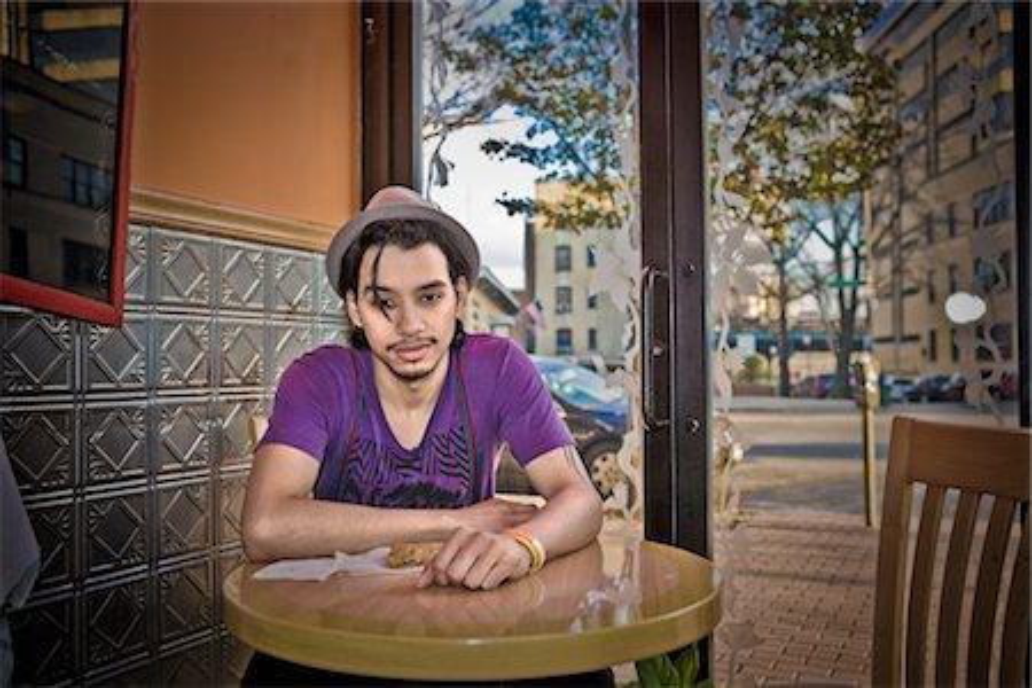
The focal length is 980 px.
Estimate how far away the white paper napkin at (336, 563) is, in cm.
153.6
